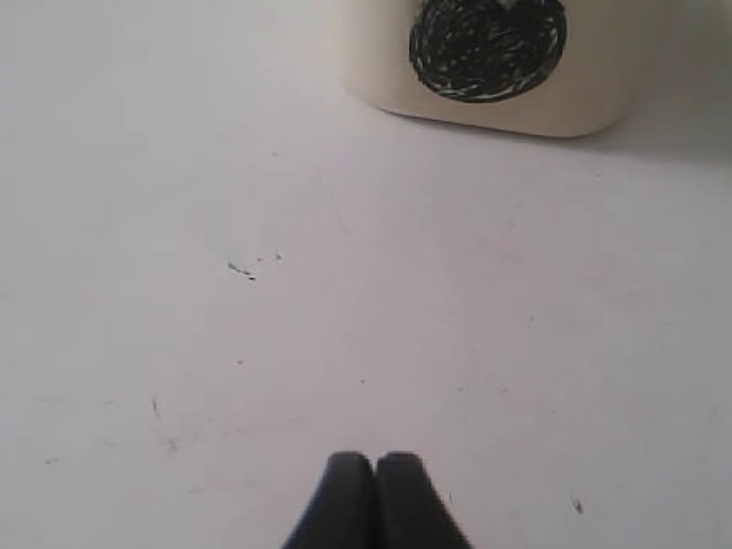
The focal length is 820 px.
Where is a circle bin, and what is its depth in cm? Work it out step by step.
Location: (499, 30)
Edges: (338, 34), (662, 34)
Size in the image = 662 − 338 = 324 px
Physical size ≈ 11.1 cm
Distance = focal length × physical size / size in the image = 820 × 11.1 / 324 = 28.1 cm
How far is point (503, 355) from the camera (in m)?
0.250
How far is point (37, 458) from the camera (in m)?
0.220
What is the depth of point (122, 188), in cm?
28.8
